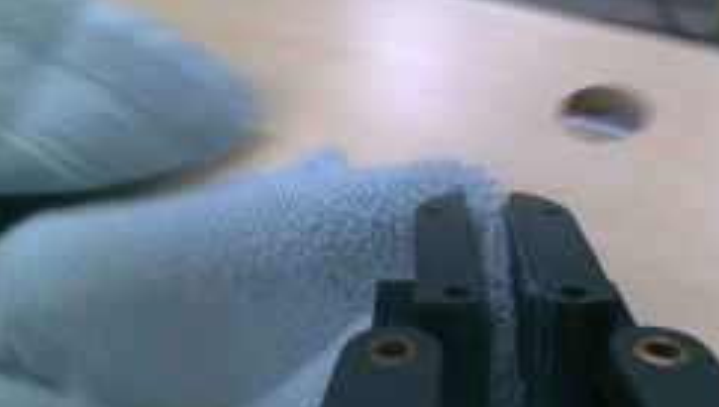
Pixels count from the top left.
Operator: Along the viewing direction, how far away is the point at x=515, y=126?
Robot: ~36.8 centimeters
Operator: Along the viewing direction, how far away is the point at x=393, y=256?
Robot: ~15.0 centimeters
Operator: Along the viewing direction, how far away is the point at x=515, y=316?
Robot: ~8.9 centimeters
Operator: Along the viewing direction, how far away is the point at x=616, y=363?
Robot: ~6.9 centimeters
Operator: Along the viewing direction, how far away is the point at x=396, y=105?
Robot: ~39.9 centimeters
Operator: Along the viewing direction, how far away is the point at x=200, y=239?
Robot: ~18.6 centimeters
